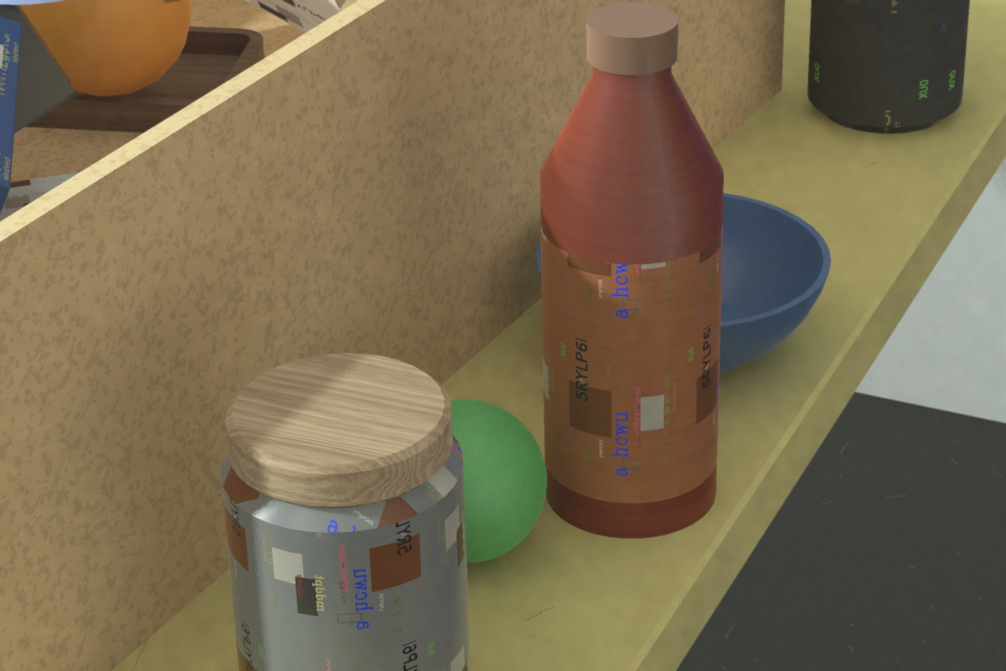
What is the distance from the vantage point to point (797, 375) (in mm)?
965

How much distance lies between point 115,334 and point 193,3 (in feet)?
1.850

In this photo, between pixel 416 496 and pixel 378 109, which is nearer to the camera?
pixel 416 496

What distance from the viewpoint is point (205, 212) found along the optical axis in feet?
2.615

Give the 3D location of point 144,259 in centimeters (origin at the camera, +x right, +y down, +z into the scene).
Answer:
(-11.2, -2.4, 77.4)

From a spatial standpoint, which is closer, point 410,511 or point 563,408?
point 410,511

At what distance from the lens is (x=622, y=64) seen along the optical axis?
0.799m

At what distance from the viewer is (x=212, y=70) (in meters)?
1.221

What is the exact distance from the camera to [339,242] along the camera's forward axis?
0.874 metres

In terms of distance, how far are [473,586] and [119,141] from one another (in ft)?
1.297

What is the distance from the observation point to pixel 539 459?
2.772 feet

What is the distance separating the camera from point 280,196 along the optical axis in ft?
2.733

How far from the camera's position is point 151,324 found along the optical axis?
0.785 meters

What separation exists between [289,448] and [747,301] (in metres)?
0.338

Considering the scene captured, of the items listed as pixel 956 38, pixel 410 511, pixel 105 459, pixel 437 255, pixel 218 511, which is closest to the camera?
pixel 410 511

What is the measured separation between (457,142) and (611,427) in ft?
0.469

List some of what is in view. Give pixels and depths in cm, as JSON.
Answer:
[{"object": "jar", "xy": [346, 519], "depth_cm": 70.7}]

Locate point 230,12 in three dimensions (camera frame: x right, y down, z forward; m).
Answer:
(-0.142, -0.169, 1.293)
